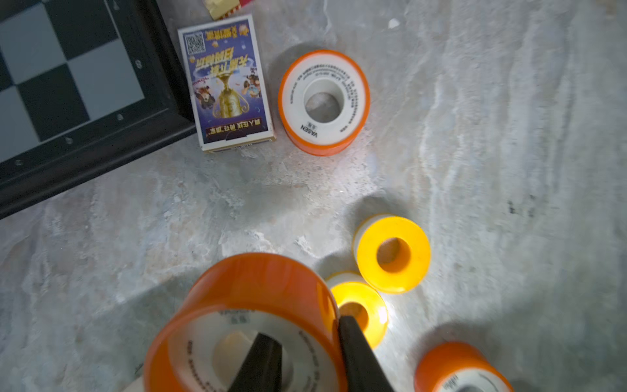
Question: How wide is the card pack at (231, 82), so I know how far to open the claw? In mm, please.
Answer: 59 mm.

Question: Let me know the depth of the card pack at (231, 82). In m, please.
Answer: 0.178 m.

